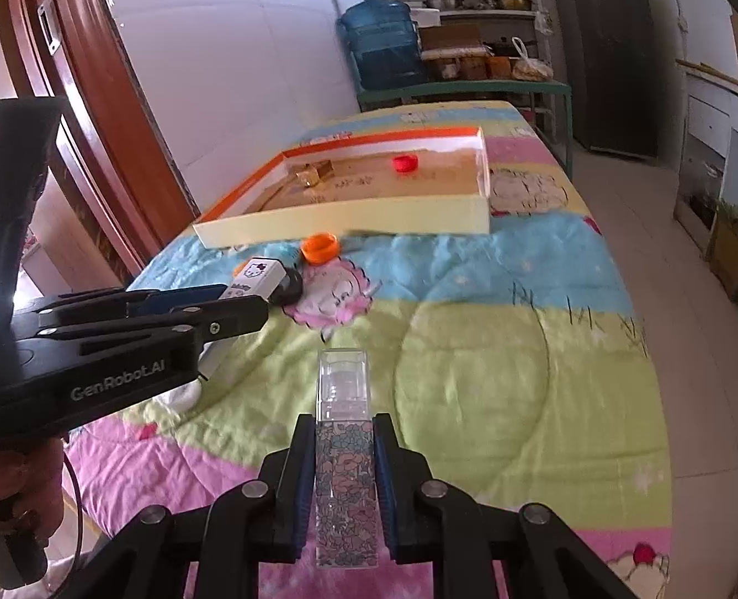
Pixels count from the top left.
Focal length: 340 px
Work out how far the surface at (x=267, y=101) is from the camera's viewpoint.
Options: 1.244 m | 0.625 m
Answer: 0.625 m
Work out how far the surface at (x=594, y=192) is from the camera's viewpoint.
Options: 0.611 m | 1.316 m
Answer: 1.316 m
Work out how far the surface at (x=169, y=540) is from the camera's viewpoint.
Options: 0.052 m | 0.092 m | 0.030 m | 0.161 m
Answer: 0.052 m
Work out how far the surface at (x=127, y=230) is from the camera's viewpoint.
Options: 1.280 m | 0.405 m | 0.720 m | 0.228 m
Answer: 0.405 m
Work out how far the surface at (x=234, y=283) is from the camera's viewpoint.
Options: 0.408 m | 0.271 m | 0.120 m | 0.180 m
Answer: 0.180 m
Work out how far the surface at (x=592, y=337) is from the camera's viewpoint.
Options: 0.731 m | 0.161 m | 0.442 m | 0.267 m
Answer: 0.161 m
